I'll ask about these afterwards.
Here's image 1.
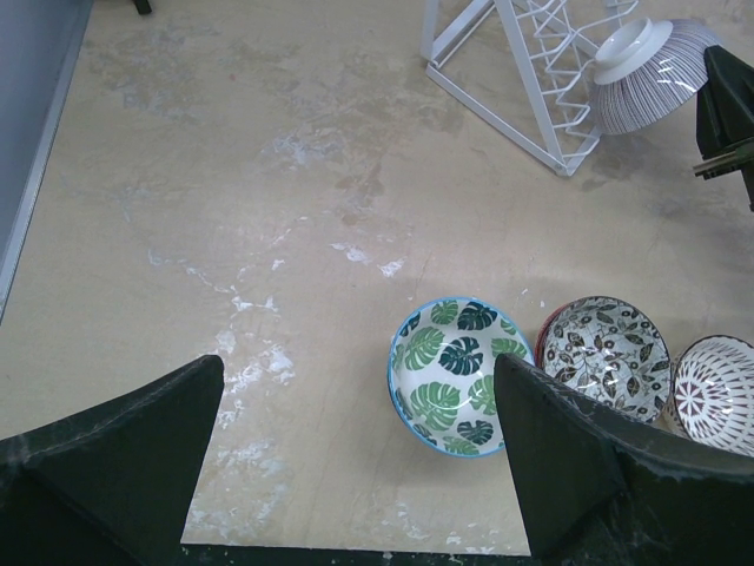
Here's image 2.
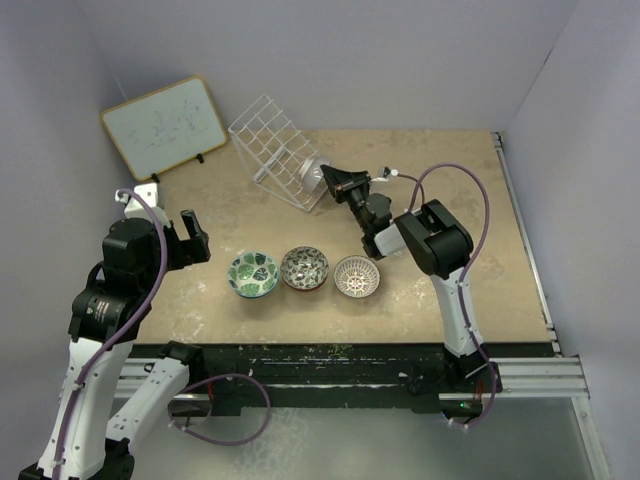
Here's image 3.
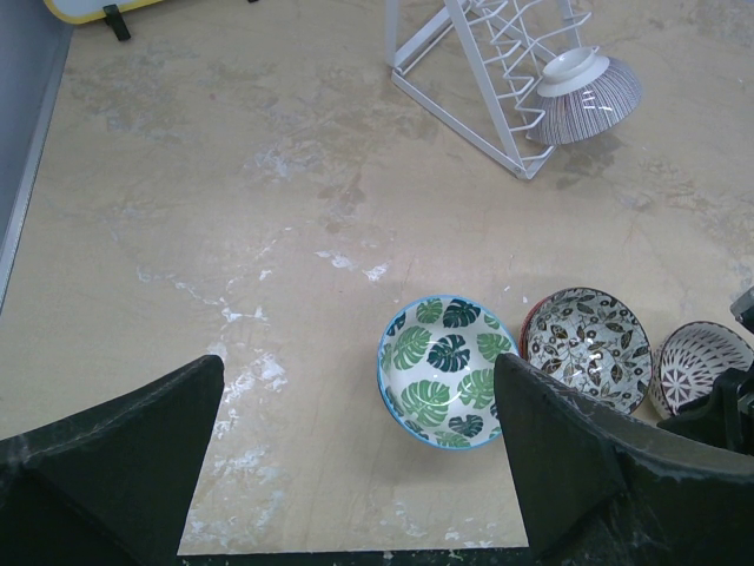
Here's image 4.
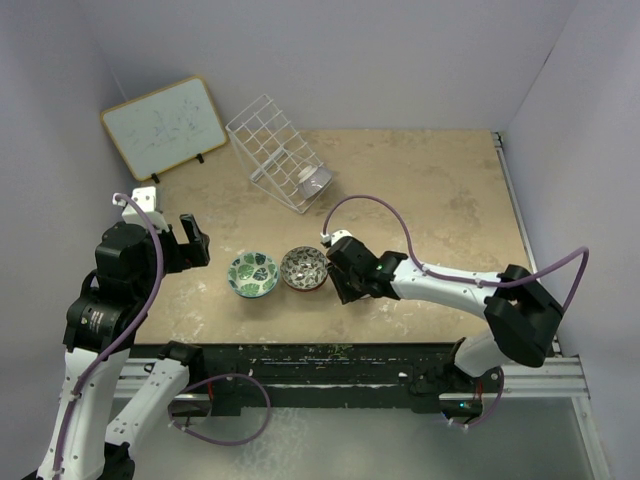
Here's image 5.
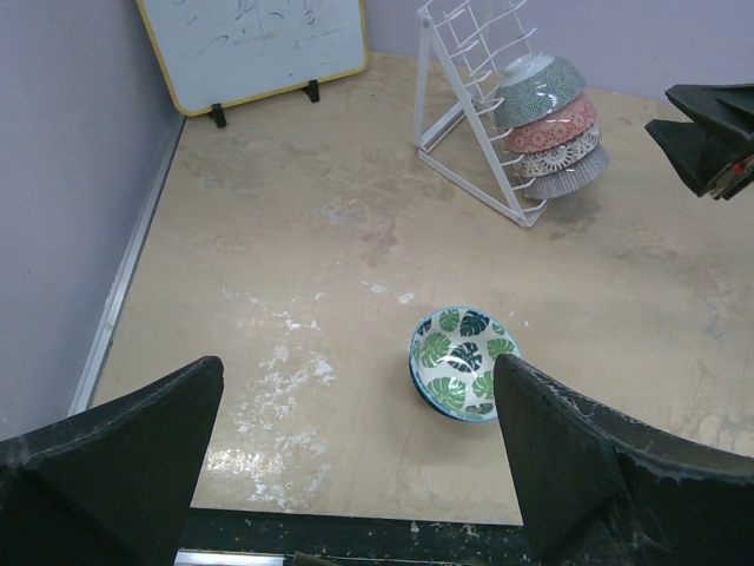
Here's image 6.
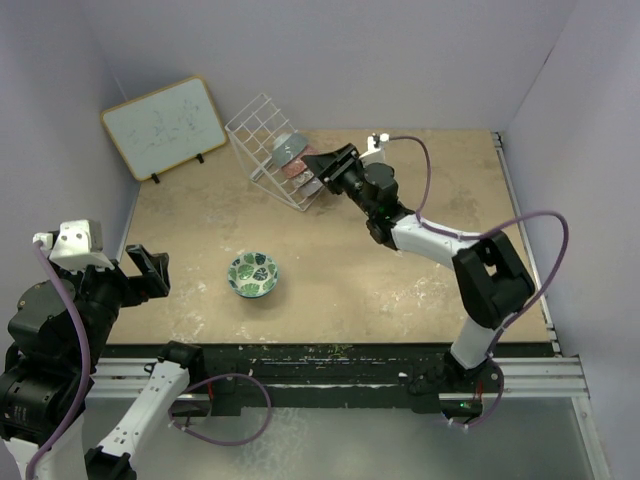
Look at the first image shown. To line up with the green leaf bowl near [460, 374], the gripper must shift right.
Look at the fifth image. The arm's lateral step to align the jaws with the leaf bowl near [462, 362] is 99 mm to the right.
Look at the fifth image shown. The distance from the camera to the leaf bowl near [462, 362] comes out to 517 mm.
